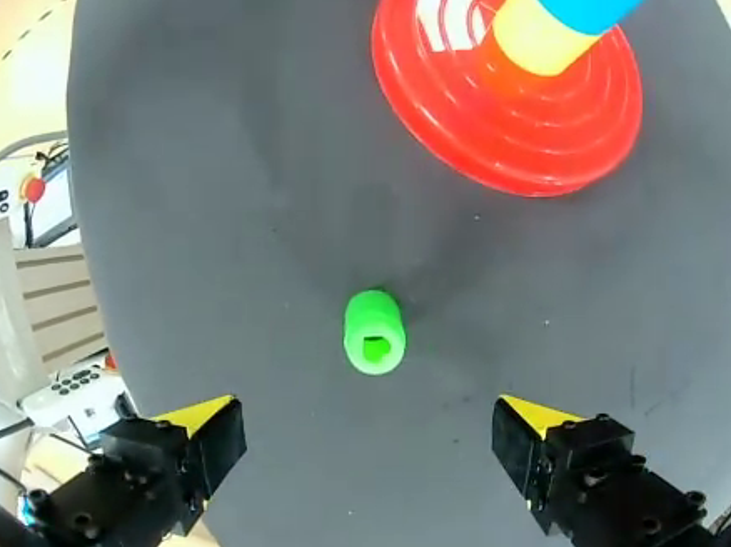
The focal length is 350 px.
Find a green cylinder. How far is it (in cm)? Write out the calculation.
Pixel: (373, 331)
Endpoints: (344, 331), (404, 331)
Apparent size = 404 - 344 = 60 px
Real size ≈ 2.2 cm
Distance = focal length * real size / apparent size = 350 * 2.2 / 60 = 12.8 cm
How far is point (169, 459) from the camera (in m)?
0.061
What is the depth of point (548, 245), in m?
0.180
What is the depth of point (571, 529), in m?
0.051
